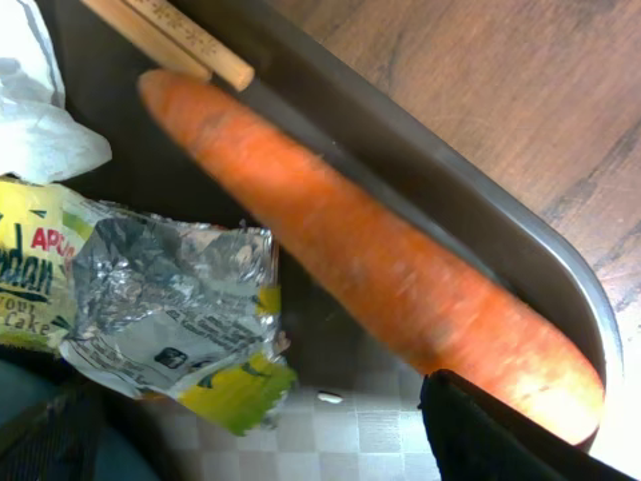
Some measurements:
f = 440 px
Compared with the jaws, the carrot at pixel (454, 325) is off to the right.
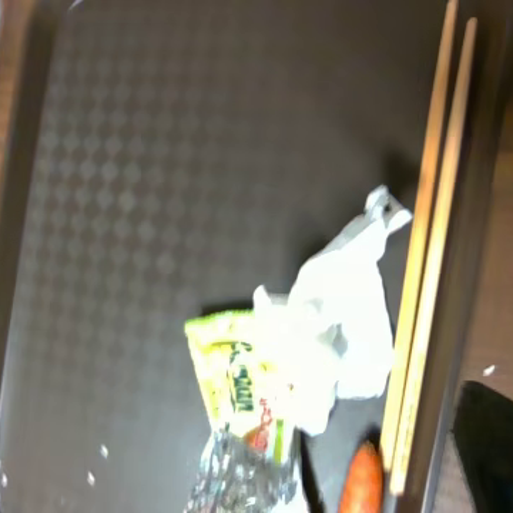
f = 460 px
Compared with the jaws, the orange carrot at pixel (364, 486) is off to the right.
